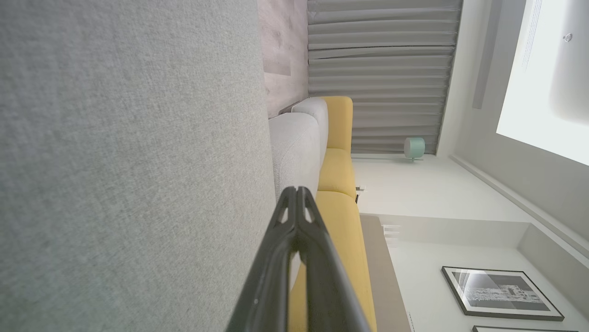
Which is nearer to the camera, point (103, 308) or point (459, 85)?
point (103, 308)

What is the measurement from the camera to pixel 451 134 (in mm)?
3419

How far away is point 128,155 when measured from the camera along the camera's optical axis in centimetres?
11.9

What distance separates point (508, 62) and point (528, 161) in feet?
4.095

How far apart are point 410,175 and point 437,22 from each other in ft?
7.105

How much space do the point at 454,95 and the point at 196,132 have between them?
406.1cm

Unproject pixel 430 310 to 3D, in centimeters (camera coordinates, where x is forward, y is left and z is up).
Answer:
(142.4, -88.6, -87.6)

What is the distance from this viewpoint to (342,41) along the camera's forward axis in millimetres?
3255

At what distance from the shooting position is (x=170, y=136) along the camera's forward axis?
0.488 feet

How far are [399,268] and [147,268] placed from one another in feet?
6.568

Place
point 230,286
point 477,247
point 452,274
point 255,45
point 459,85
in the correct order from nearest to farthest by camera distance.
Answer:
point 230,286
point 255,45
point 452,274
point 477,247
point 459,85

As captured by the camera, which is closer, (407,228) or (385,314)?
(385,314)

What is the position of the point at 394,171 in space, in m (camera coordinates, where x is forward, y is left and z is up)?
(2.995, -1.333, 0.061)

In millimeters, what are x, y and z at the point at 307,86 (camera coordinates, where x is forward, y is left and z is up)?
(3362, -189, 1342)

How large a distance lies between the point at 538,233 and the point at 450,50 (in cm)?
263.2

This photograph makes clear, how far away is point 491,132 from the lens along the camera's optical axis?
2720 mm

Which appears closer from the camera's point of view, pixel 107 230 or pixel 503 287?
pixel 107 230

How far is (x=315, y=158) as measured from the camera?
4.032 ft

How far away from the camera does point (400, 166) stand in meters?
3.195

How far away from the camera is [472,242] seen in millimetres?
1962

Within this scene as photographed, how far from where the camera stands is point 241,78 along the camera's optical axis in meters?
0.260

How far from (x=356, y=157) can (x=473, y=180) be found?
1555mm

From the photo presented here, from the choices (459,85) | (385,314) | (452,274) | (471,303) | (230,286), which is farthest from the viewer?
(459,85)
